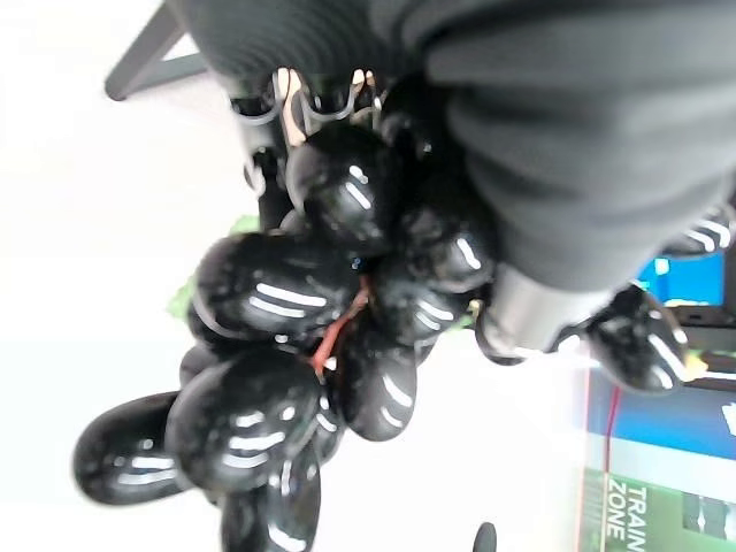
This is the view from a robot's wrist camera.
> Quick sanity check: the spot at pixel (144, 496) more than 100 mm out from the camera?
No.
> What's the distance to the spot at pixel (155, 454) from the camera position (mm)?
The camera is 76 mm from the spot at pixel (155, 454).
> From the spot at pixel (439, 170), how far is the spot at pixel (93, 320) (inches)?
My estimate is 24.3 in.
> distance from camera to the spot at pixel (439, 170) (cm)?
Close to 8.2 cm.
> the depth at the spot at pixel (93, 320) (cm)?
I'd say 52.5 cm.
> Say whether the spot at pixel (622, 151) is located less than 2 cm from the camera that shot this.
No.
